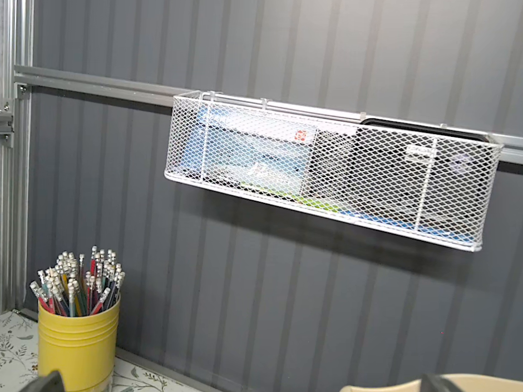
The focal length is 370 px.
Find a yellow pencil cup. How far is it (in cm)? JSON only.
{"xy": [78, 340], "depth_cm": 52.1}
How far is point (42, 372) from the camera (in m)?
0.540
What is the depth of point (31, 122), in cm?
74.2
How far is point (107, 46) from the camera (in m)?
0.641
